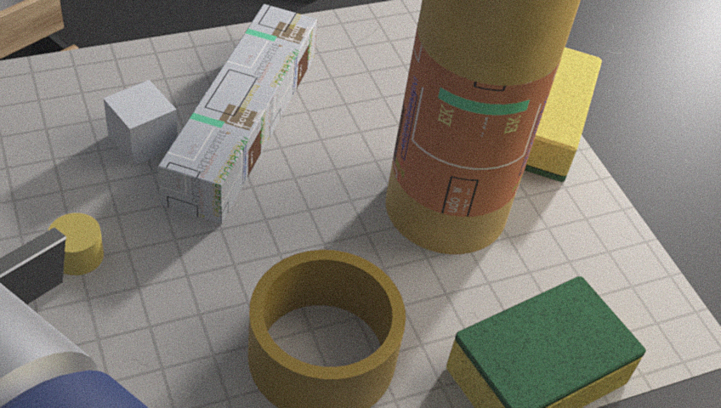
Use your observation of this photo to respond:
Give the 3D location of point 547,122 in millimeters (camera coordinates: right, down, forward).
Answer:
(137, -60, 711)

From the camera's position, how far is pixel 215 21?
1936 mm

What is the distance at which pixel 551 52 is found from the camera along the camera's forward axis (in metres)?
0.55

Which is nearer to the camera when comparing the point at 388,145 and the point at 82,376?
the point at 82,376

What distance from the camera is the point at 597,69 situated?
75.8cm

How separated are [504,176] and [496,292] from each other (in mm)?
83

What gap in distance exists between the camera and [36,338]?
0.24 m

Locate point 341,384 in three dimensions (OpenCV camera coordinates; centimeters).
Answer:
(-1.1, 10.1, 54.2)

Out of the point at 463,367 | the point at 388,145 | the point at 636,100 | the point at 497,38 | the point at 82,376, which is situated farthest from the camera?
the point at 636,100

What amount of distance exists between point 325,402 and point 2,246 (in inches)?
9.55

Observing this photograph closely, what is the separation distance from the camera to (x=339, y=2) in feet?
2.76

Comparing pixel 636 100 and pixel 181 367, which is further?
pixel 636 100

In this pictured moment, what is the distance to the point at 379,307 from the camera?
1.955 feet

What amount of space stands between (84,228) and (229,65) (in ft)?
0.56

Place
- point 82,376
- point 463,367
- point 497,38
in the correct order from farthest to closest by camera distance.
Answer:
point 463,367 → point 497,38 → point 82,376

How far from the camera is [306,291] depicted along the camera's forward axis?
613mm

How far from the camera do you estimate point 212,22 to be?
76.11 inches

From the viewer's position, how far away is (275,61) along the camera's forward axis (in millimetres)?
720

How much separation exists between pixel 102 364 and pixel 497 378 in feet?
0.77

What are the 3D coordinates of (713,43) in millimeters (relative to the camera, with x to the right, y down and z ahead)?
(312, -142, 858)

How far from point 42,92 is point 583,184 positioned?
412mm

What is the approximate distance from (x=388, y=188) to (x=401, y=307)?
0.423 feet

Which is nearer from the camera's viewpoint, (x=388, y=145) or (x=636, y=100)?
(x=388, y=145)
